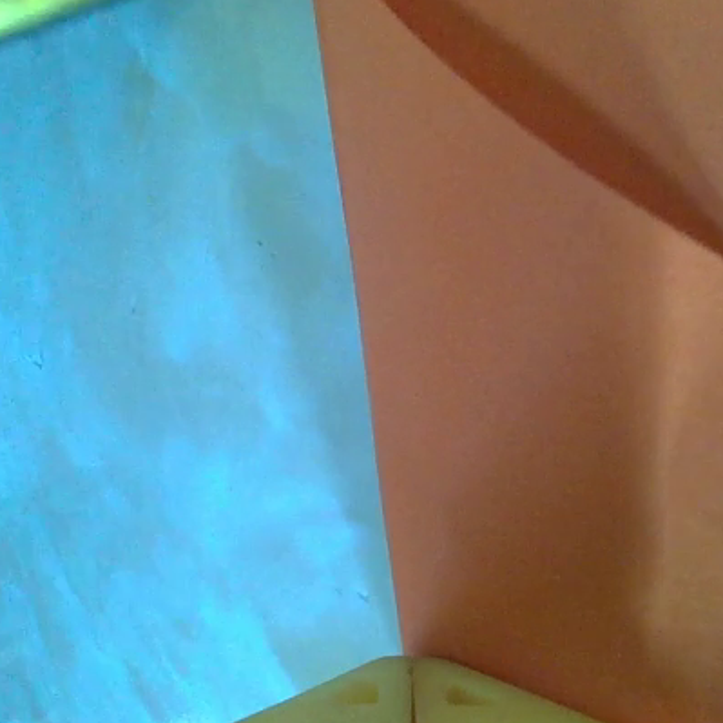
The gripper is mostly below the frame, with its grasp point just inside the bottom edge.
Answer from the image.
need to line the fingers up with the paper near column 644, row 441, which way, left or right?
Right
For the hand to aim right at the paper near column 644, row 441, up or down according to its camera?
Up
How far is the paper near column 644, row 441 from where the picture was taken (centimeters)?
Approx. 6.6cm
